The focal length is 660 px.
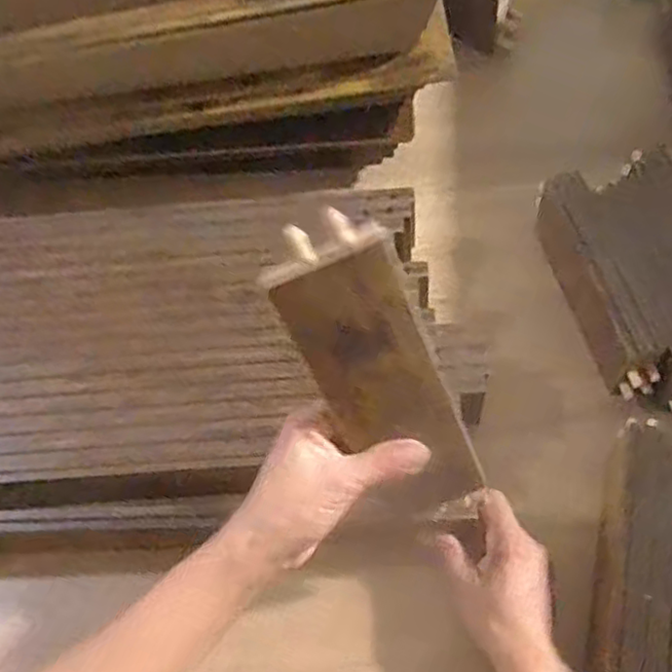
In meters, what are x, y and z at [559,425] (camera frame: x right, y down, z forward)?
(0.187, 0.076, 0.536)

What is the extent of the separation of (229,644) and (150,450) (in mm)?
155

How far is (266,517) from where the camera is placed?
35.2cm

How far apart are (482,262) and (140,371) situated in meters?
0.317

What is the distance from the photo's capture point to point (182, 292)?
1.855 feet

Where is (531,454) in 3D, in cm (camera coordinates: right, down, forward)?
(16.3, 9.9, 53.1)

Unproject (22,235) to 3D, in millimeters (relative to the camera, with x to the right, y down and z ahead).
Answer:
(-262, -78, 609)

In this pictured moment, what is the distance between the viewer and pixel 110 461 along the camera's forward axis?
0.486 meters

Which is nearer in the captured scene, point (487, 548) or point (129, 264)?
point (487, 548)

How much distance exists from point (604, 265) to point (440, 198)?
18.1 cm

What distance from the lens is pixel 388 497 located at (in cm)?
46.2

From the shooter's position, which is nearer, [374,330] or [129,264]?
[374,330]

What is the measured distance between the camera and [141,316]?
1.827 feet

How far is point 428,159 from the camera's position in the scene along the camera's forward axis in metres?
0.683

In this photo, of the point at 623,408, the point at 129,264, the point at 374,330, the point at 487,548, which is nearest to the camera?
the point at 374,330

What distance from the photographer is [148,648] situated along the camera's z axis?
333mm

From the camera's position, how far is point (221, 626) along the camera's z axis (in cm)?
34.9

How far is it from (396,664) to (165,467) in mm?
223

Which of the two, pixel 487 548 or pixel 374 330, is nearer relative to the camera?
pixel 374 330

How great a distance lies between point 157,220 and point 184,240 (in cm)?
3.7

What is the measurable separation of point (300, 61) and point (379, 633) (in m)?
0.484

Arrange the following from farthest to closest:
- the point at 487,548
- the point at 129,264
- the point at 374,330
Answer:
the point at 129,264 > the point at 487,548 > the point at 374,330

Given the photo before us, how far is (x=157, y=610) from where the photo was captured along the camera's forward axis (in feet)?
1.102
